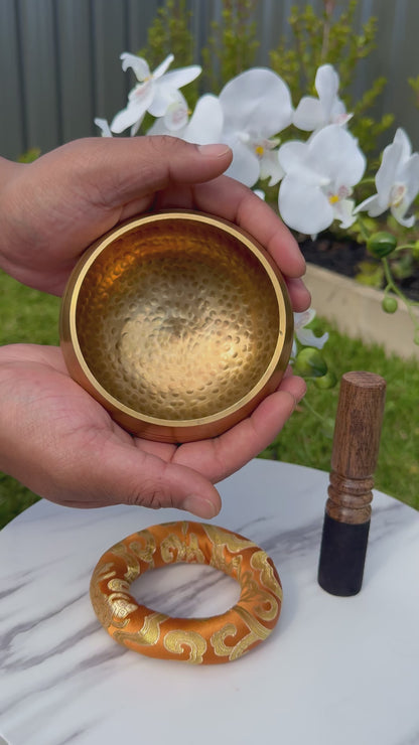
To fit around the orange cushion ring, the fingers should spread 3.8 inches.
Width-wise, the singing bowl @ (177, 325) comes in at 4.7 inches.
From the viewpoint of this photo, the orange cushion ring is 21.0 inches away.
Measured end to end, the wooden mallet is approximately 4.6 inches.
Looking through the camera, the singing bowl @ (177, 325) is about 22.6 inches away.
